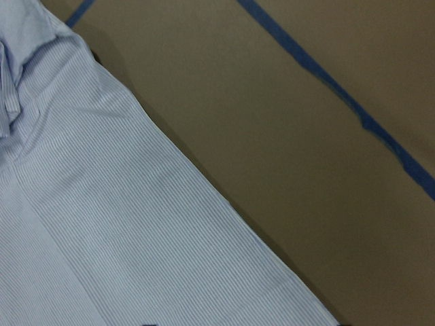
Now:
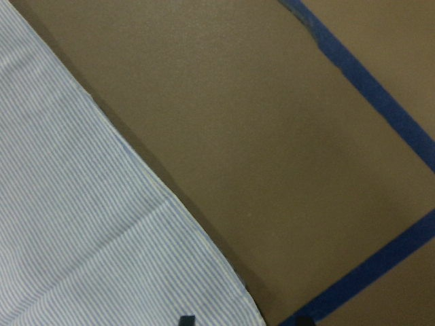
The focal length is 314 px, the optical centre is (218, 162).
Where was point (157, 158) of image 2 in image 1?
[280, 247]
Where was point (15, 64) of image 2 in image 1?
[166, 174]
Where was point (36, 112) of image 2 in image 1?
[185, 210]
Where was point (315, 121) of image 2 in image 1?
[402, 225]
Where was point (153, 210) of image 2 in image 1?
[281, 285]
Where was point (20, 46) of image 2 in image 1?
[168, 160]
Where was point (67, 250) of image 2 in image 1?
[218, 310]
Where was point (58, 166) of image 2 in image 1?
[205, 250]
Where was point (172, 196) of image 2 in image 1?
[294, 276]
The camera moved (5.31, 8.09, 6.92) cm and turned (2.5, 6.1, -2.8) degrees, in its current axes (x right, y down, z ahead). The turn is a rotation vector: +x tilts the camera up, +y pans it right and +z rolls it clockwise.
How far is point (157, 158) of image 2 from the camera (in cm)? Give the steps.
Same point in image 1: (280, 247)
Lens distortion: small
Corrected for the turn = (280, 247) rotated by (-2.5, -6.1, 2.8) degrees = (242, 263)
Disparity in y = 263 - 158 = 105 px
Pixels from centre = 263 - 162 = 101 px
Depth = (focal length * move down - pixels from centre * move ahead) / disparity = (314 * 8.09 - 101 * 6.92) / 105 = (2540.26 - 698.92) / 105 = 1841.34 / 105 = 17.5 cm
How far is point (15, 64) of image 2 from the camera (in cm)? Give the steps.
Same point in image 1: (166, 174)
Lens distortion: small
Corrected for the turn = (166, 174) rotated by (-2.5, -6.1, 2.8) degrees = (130, 185)
Disparity in y = 185 - 64 = 121 px
Pixels from centre = 185 - 162 = 23 px
Depth = (focal length * move down - pixels from centre * move ahead) / disparity = (314 * 8.09 - 23 * 6.92) / 121 = (2540.26 - 159.16) / 121 = 2381.1 / 121 = 19.7 cm
